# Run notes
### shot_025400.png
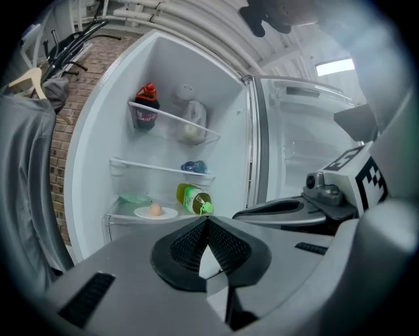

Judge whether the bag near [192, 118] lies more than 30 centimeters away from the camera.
yes
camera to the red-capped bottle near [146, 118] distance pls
36.4 centimeters
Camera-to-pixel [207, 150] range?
55.1 centimeters
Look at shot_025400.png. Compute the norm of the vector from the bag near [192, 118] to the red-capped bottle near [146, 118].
24.1 centimeters
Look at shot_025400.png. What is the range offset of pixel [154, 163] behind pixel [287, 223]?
47.9 centimeters
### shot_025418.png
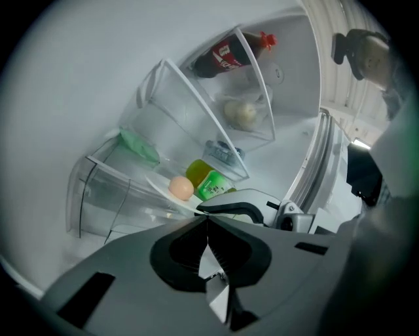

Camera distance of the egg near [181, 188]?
16.5 centimeters
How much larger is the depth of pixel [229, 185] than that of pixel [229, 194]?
16.3 centimeters
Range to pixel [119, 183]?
11.2 centimeters
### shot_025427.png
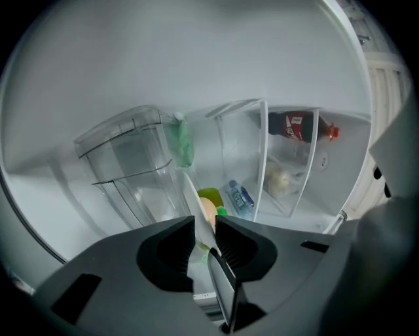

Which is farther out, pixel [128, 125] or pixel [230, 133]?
pixel [230, 133]
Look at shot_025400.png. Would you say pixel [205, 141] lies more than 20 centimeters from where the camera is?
yes
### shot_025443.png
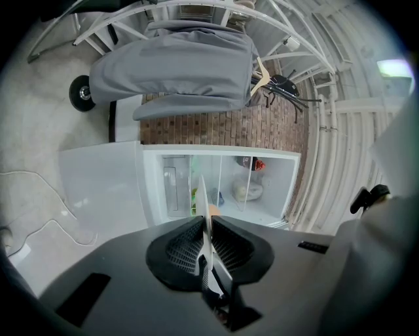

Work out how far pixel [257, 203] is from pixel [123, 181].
90.0 centimeters
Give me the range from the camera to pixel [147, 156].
35.8 centimeters
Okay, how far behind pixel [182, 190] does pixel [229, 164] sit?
34.3 centimeters
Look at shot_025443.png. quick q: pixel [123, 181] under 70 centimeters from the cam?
yes
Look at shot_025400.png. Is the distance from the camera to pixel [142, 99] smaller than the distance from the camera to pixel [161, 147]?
yes
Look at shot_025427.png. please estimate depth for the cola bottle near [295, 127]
25.2 centimeters
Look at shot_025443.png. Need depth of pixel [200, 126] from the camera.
92.8 centimeters
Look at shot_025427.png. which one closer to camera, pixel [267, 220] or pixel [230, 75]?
pixel [230, 75]
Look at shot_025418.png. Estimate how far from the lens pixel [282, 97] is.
35.8 centimeters
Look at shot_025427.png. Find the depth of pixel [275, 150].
49.5 centimeters
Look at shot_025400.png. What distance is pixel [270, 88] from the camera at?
28.8 centimeters
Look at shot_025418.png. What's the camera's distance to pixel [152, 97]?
29.8 centimeters
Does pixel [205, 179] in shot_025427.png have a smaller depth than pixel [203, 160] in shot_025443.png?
yes
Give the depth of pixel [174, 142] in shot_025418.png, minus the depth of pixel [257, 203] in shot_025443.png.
-34.1 centimeters
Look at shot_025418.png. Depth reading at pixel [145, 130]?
33.5 centimeters
